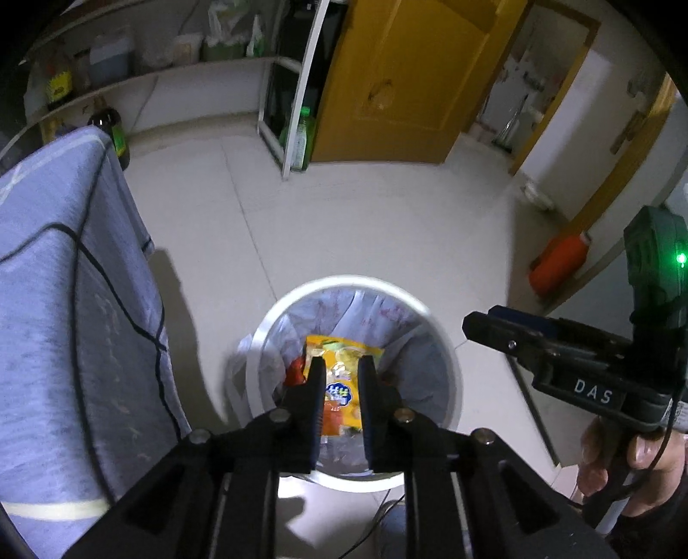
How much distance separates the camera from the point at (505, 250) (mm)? 984 mm.
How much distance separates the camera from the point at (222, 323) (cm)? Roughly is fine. The depth is 52 cm.
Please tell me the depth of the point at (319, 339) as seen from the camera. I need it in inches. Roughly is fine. Roughly 14 in.
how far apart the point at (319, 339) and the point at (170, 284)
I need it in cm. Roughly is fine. About 41 cm apart.
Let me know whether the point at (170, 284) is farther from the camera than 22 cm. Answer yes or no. Yes.
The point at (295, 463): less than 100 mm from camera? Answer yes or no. Yes.
